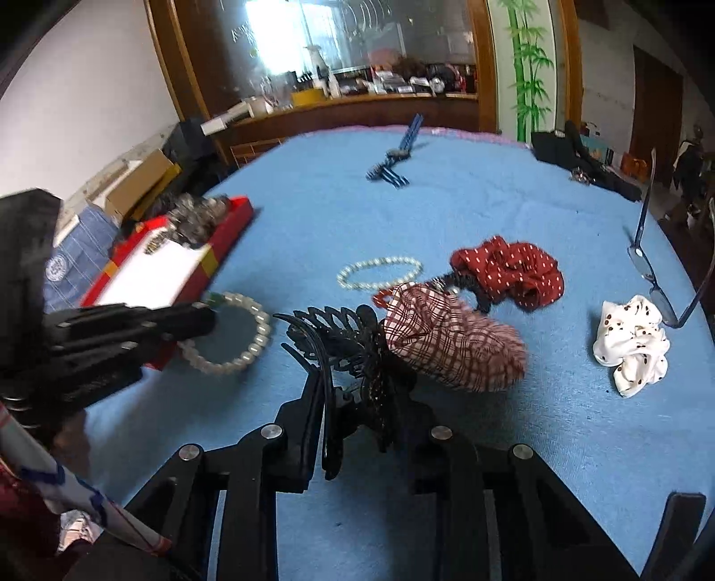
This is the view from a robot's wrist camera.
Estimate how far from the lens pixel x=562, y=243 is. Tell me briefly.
From where the picture was taken, pixel x=562, y=243 is about 23.4cm away.
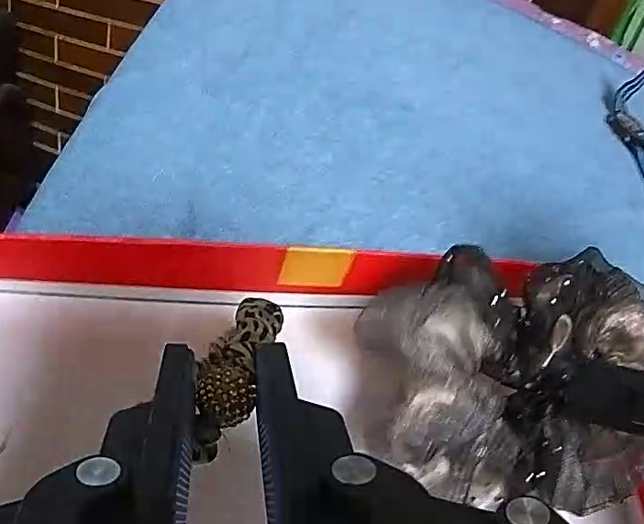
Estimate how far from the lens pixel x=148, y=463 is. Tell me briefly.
From where the picture was taken, pixel x=148, y=463 is about 8.2cm away.
